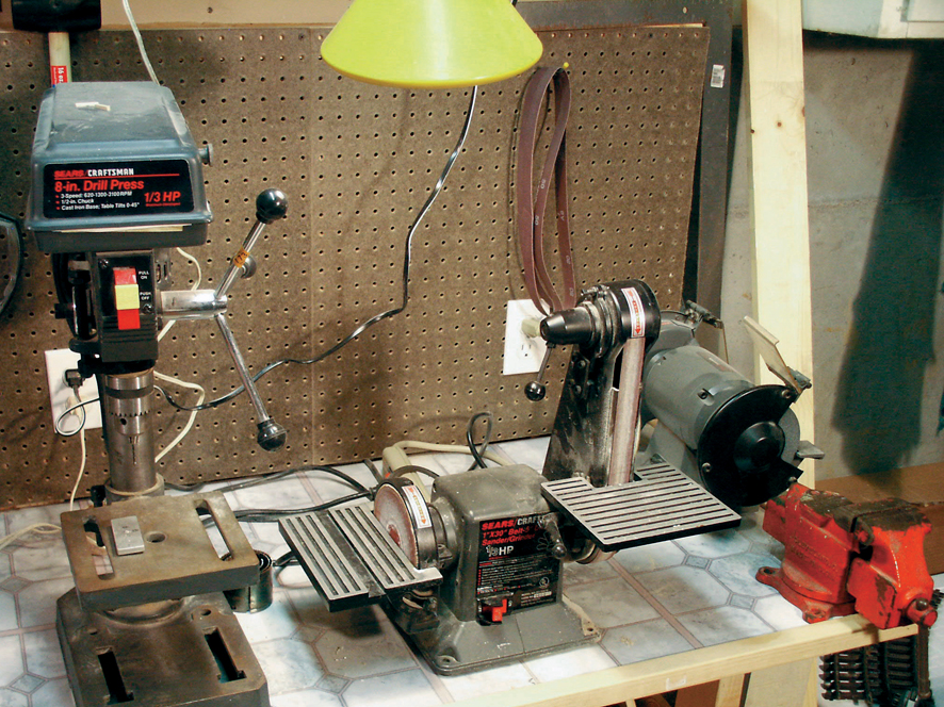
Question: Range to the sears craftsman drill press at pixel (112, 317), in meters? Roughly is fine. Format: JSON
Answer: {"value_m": 1.30}

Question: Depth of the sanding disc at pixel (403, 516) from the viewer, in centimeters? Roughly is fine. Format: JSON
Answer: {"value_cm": 141}

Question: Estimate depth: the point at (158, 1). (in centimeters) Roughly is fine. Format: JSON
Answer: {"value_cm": 156}

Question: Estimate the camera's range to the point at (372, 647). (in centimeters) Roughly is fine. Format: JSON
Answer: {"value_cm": 144}

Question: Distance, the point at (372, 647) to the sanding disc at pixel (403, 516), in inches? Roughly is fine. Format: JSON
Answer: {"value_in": 5}

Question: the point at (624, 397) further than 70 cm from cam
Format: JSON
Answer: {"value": true}

